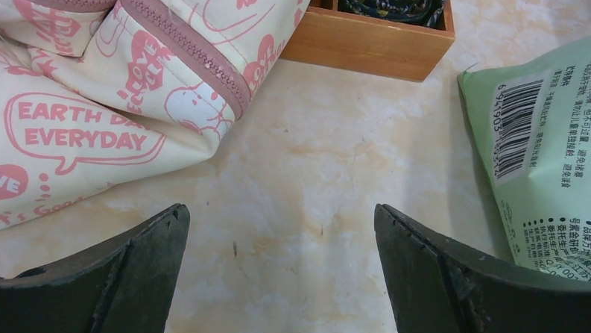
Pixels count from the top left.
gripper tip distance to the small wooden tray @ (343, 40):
15 centimeters.
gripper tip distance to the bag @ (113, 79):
12 centimeters.
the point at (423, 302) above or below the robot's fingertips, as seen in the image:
Below.
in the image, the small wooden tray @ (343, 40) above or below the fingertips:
Above.
